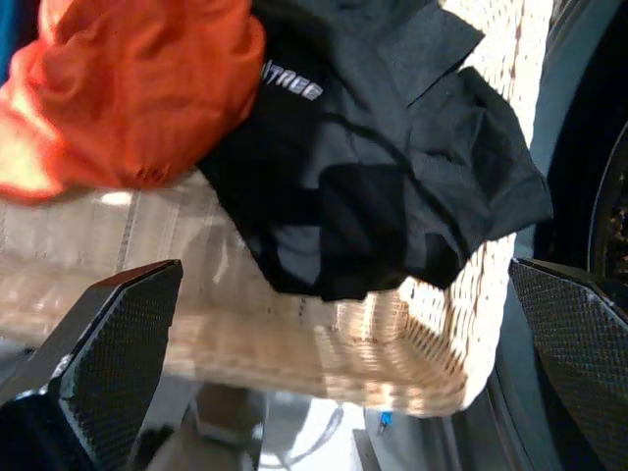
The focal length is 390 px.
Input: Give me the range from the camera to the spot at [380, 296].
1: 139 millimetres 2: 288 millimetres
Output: 2
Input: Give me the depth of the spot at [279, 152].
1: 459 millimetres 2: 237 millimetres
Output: 2
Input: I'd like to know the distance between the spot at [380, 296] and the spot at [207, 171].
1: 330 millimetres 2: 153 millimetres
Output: 2
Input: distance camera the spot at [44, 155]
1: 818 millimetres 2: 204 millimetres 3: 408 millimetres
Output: 2
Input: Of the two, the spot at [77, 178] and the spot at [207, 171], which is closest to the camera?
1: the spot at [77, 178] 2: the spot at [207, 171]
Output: 1
